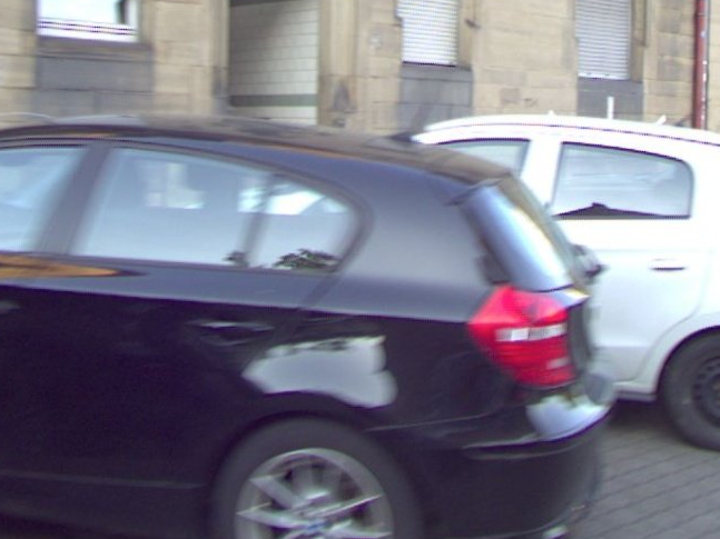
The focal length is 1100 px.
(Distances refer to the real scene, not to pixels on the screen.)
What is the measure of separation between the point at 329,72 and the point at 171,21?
2.08 meters

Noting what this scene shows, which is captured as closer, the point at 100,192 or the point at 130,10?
the point at 100,192

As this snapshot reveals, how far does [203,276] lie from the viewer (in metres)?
4.57

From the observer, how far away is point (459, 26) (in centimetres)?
1241

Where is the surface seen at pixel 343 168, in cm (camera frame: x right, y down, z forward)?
(-5, -30, 338)

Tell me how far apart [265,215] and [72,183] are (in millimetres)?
661

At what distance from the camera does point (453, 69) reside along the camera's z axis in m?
12.2

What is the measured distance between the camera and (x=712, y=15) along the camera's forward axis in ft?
51.2

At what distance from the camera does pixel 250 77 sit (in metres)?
12.3

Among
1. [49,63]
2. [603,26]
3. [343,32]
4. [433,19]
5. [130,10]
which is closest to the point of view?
[49,63]

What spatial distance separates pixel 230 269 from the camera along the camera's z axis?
5.08 metres

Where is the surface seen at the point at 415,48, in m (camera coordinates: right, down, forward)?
(0.61, -2.35, 12.04)

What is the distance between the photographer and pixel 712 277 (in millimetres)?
5240

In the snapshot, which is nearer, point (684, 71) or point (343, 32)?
point (343, 32)

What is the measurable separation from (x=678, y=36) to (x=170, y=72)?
818cm

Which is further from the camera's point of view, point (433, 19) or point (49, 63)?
point (433, 19)

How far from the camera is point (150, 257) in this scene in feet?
13.5

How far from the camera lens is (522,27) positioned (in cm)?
1290

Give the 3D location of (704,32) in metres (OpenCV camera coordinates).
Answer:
(4.79, -3.18, 15.32)

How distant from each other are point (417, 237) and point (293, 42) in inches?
347

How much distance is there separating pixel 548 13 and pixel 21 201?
34.1 feet

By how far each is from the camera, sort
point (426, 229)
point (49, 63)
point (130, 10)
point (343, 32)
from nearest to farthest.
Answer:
point (426, 229), point (49, 63), point (130, 10), point (343, 32)

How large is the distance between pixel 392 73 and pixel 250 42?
5.91 feet
